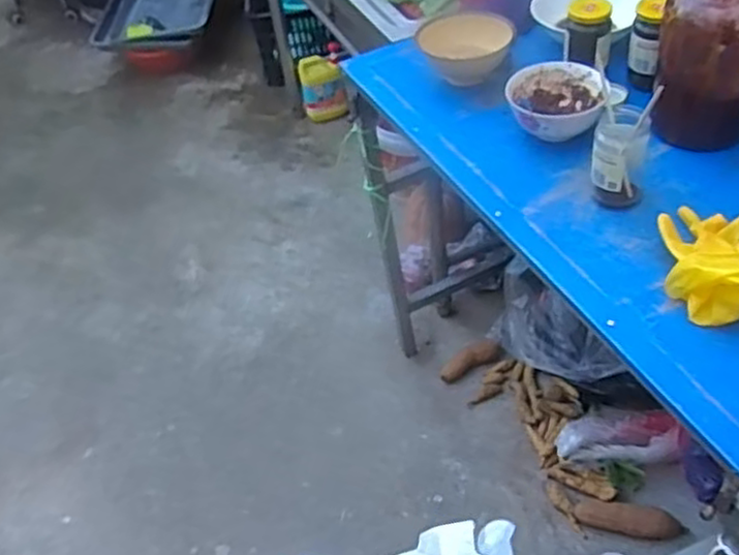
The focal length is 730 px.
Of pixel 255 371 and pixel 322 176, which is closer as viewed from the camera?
pixel 255 371

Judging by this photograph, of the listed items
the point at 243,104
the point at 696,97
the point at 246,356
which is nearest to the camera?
the point at 696,97

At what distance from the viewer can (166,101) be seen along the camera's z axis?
2.683 metres

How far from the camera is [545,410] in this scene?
157.5 centimetres

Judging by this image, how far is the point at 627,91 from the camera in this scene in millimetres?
1096

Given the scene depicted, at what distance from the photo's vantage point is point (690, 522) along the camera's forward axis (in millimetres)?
1359

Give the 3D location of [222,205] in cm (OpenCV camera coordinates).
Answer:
(-42.6, -21.0, 225.1)

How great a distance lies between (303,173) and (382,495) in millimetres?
1133

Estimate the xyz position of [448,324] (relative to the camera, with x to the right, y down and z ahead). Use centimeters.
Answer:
(19.6, 11.6, 180.9)

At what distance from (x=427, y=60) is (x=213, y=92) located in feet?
5.350

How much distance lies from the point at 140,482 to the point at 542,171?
3.675 ft

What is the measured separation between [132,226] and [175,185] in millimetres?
185

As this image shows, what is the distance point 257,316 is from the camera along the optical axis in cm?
193.3

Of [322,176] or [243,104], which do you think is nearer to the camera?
[322,176]

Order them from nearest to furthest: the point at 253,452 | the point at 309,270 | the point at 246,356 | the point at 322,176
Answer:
the point at 253,452 → the point at 246,356 → the point at 309,270 → the point at 322,176

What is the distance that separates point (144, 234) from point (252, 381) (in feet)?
2.256

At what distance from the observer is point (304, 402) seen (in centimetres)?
171.9

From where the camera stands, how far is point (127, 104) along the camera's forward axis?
8.857ft

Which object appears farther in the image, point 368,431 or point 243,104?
point 243,104

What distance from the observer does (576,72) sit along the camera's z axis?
1.071 metres

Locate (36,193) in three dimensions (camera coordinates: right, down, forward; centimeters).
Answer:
(-101.2, -25.2, 241.8)

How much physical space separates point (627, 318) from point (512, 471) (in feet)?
2.612

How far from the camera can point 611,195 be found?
93.7 cm
